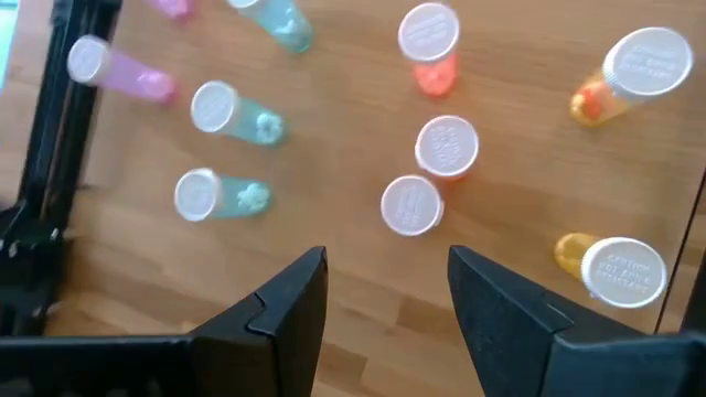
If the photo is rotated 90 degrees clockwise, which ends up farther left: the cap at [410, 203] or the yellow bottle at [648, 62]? the cap
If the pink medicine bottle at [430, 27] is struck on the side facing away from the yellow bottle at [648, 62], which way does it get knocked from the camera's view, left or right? right
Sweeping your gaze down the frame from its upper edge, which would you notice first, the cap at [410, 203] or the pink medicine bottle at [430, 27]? the pink medicine bottle
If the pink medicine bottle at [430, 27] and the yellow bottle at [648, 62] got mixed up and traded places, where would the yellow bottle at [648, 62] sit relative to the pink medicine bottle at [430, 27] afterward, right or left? left
